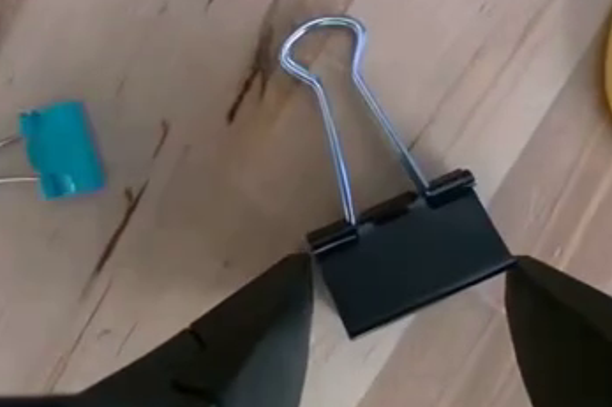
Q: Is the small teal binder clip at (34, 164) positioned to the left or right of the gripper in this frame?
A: Left.
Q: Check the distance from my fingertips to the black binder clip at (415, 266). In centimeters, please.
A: 0.6 cm.
